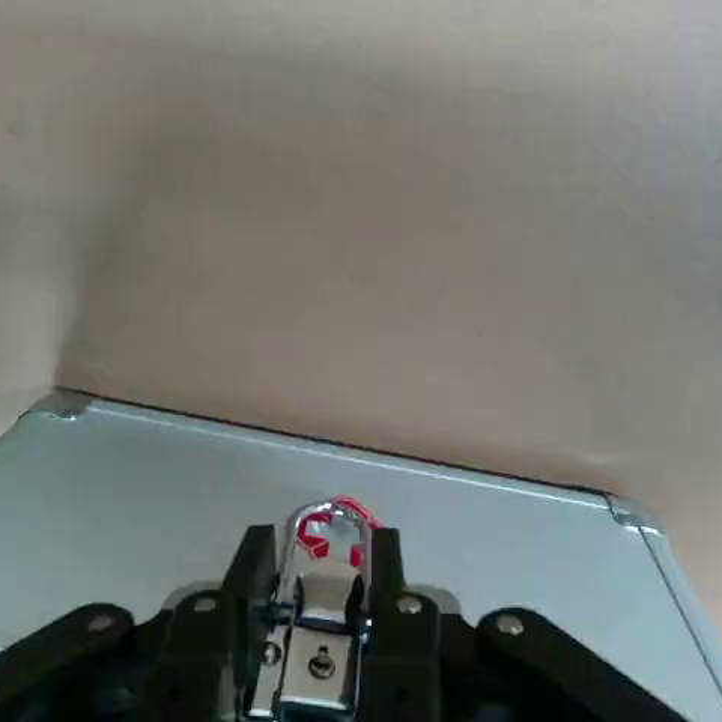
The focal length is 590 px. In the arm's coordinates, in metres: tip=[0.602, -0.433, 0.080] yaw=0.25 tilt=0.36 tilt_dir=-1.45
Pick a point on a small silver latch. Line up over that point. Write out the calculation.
Small silver latch: at (318, 662)
Where the gripper would land: (348, 401)
Error right in the picture ≈ 0.000 m
Error up in the picture ≈ -0.010 m
Picture right, in the arm's axes = (cos(yaw), sin(yaw)) = (cos(0.25), sin(0.25)) = (0.969, 0.247)
Picture up, in the arm's axes = (-sin(yaw), cos(yaw)) = (-0.247, 0.969)
Move = error right × picture right + error up × picture up = 0.000 × (0.969, 0.247) + (-0.010) × (-0.247, 0.969) = (0.002, -0.010) m
New position = tip + move = (0.602, -0.433) + (0.002, -0.010) = (0.604, -0.443) m
Distance to move = √(0.002² + (-0.010)²) = 0.010 m
Lined up before the move (within 0.02 m)? 0.010 < 0.02, so yes
